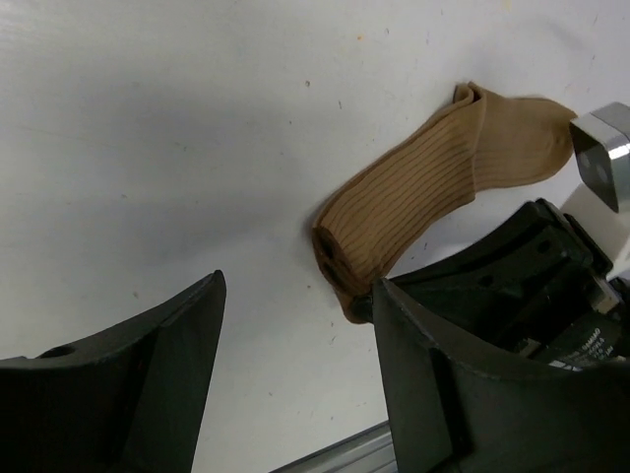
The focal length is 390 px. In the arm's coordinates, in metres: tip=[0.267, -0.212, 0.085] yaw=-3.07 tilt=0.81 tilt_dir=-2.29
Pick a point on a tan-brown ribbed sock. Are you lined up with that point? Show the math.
Tan-brown ribbed sock: at (488, 140)
Going straight down, the gripper lands at: (217, 232)
Offset right in the picture ~ 0.227 m
Offset up in the picture ~ 0.039 m
Picture right, in the arm's axes = (cos(yaw), sin(yaw)) = (cos(-3.07), sin(-3.07)) = (-0.997, -0.072)
Picture up, in the arm's axes = (-sin(yaw), cos(yaw)) = (0.072, -0.997)
Move = offset right * picture right + offset up * picture up = 0.227 * (-0.997, -0.072) + 0.039 * (0.072, -0.997) = (-0.224, -0.055) m
Goal = tip + move = (0.267, -0.212) + (-0.224, -0.055) = (0.043, -0.267) m
Distance to move = sqrt((-0.224)**2 + (-0.055)**2) = 0.231 m
Lined up (within 0.02 m)? 0.231 >= 0.02, so no
